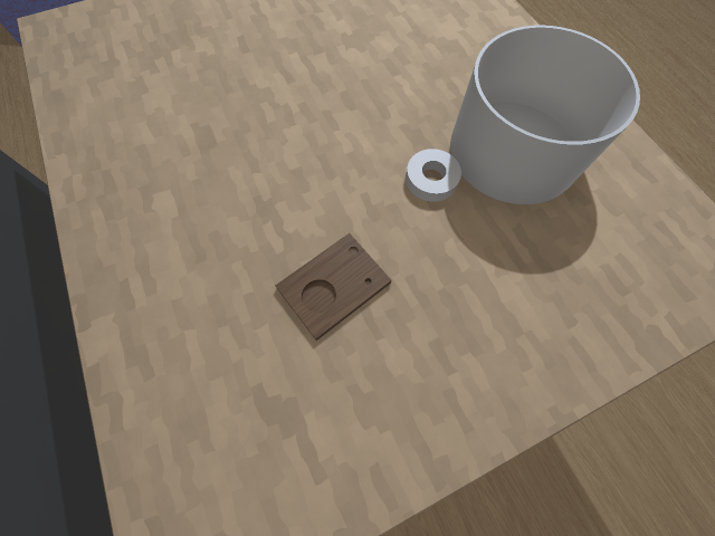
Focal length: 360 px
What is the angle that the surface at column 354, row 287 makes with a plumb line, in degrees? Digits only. 90
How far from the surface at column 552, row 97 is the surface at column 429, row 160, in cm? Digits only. 20.6
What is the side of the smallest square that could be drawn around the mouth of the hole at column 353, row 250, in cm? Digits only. 1.2
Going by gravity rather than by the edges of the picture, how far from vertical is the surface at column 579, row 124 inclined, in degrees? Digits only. 1
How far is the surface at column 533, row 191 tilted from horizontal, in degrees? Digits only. 89
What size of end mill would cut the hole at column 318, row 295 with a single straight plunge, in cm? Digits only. 4.0
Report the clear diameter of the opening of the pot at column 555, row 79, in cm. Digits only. 17.3
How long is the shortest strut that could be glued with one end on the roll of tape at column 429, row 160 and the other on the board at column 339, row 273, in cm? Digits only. 10.6
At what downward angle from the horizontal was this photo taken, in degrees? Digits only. 68
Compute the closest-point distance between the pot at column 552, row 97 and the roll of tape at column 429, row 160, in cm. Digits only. 0.5
